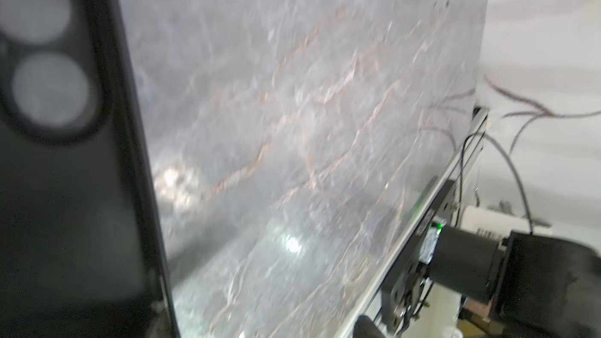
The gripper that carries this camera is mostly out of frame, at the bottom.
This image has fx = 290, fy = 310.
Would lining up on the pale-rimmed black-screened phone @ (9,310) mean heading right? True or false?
false

